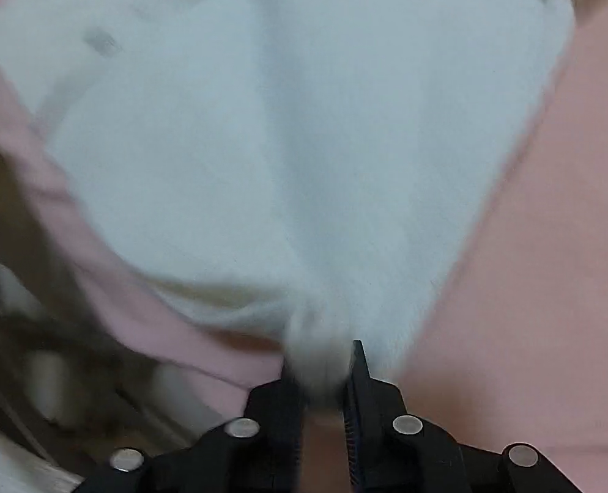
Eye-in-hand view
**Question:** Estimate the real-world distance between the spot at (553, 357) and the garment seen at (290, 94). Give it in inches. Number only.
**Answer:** 6.9

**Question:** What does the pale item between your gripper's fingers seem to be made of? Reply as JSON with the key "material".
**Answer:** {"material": "fabric"}

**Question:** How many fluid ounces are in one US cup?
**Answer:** 8 fluid ounces

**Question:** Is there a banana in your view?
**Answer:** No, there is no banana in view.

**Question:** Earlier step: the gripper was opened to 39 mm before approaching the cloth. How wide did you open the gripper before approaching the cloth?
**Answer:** I opened the gripper to 39 mm.

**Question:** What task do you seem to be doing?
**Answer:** I seem to be handling a piece of cloth, perhaps to fold or move it.

